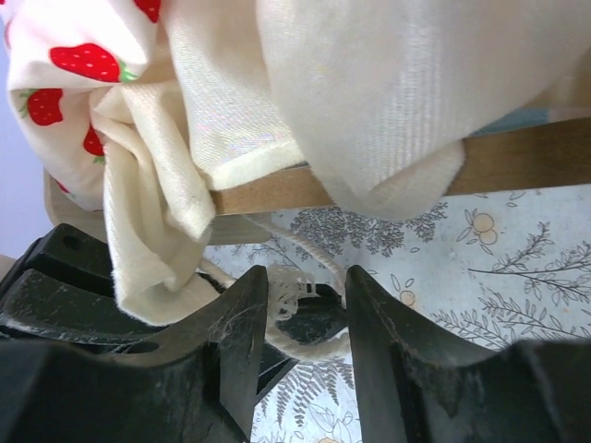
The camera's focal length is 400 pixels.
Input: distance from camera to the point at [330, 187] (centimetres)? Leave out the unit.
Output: 10.0
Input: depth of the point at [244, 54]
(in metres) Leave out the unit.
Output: 0.105
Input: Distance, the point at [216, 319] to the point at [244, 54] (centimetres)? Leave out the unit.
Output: 6.8
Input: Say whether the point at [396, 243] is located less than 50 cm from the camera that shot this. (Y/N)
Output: Y
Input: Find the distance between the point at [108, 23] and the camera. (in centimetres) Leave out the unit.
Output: 9.8
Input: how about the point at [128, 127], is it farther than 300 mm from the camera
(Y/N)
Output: N
